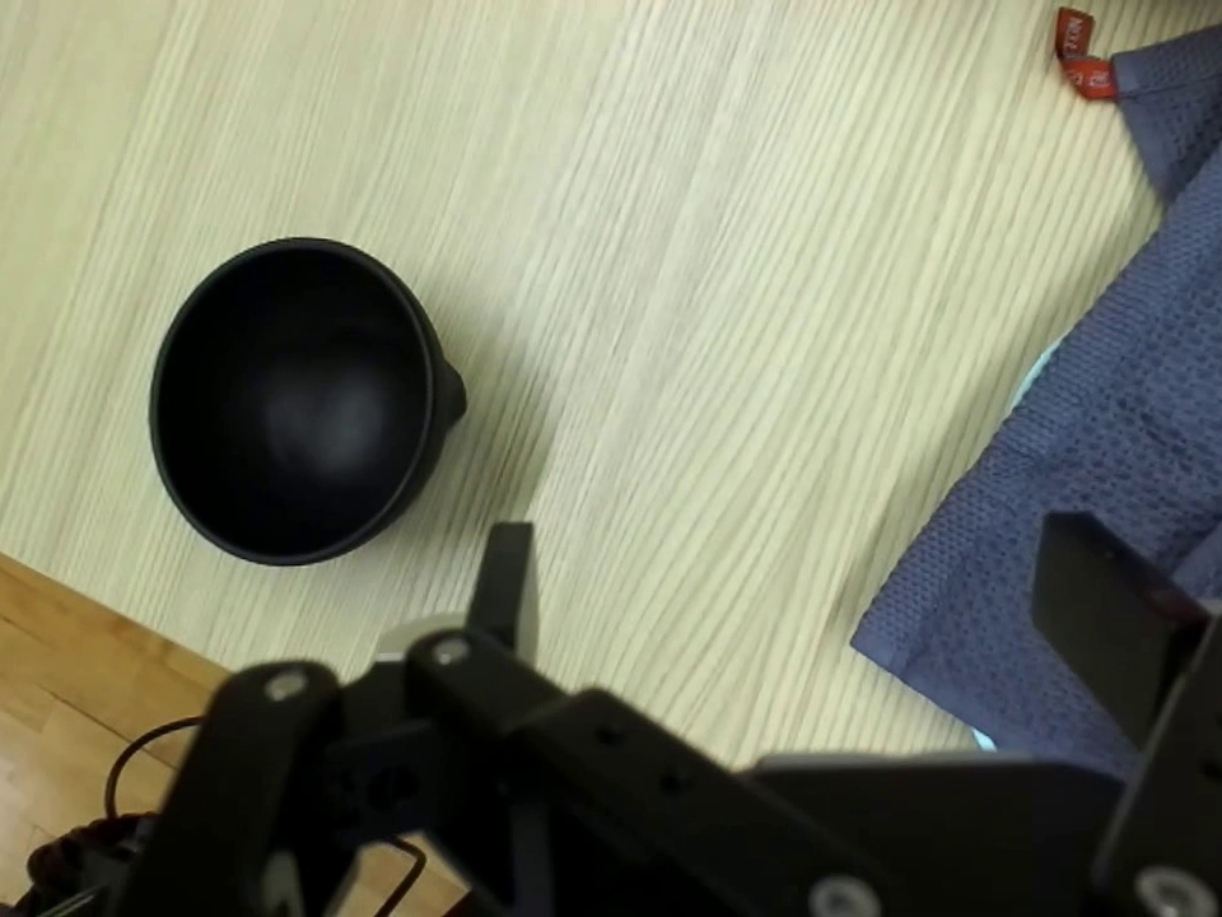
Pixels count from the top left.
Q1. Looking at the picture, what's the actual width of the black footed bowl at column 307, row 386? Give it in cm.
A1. 12.3 cm

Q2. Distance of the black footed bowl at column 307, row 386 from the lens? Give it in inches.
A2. 15.3 in

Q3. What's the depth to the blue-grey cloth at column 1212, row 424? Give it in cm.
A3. 28.3 cm

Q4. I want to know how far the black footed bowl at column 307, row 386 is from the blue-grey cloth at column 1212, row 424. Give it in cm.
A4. 32.9 cm

